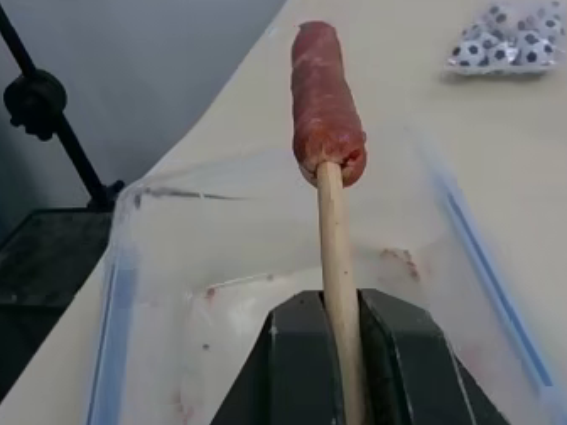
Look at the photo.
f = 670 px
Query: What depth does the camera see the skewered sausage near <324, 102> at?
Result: 0.141 meters.
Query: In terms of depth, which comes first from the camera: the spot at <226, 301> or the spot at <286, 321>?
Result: The spot at <286, 321> is in front.
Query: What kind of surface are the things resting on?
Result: They are on a plain, cream-coloured tabletop.
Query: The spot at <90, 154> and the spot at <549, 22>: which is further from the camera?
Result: The spot at <90, 154> is deeper.
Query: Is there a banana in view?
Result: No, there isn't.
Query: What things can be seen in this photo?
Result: A sausage on a wooden stick, dark gripper fingers, a clear plastic container with blue edges, and a clear bag of small soccer-ball-patterned items.
